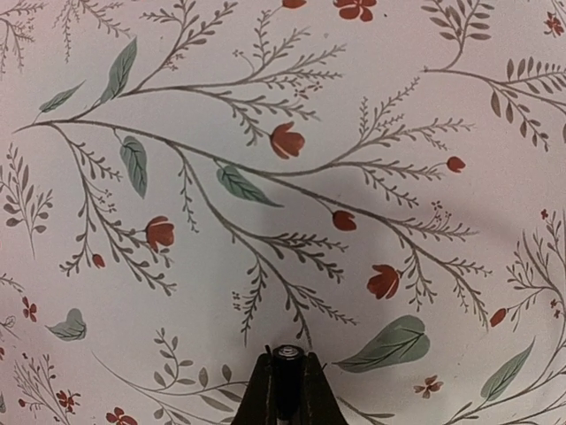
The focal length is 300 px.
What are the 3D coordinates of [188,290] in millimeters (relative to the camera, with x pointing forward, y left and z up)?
(98, 33, -27)

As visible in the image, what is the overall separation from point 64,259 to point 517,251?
0.592 feet

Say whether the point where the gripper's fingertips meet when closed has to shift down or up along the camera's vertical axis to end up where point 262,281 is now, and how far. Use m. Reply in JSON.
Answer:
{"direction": "up", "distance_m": 0.029}

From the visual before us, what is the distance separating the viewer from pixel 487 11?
0.089 meters

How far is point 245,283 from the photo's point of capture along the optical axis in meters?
0.097

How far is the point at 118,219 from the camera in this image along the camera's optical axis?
9.9 cm

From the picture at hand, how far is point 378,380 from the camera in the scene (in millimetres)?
94

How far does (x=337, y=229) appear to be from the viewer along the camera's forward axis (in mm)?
95

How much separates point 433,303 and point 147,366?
110mm

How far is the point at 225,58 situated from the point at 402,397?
141 millimetres

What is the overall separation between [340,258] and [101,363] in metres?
0.108

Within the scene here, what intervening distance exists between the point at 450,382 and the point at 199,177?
12.1cm

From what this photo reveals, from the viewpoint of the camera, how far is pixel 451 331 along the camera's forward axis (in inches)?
3.64

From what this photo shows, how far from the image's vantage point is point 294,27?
0.310ft

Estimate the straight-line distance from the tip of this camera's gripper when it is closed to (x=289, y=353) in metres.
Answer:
0.007

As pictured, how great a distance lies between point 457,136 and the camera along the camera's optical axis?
9.2cm

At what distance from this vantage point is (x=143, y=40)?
9.8 cm

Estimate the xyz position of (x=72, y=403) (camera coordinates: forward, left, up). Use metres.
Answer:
(0.103, 0.105, -0.095)

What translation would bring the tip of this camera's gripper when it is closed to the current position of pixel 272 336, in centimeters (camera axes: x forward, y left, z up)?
(0.3, 0.5, 1.0)

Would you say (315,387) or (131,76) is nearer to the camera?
(315,387)

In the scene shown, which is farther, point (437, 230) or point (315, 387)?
point (437, 230)

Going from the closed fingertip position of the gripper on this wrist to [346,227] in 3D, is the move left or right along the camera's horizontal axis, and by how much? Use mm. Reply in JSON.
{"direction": "right", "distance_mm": 18}

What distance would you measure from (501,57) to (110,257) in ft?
0.567

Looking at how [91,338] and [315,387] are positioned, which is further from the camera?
[91,338]

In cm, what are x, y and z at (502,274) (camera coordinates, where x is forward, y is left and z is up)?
(9.1, -8.2, -2.4)
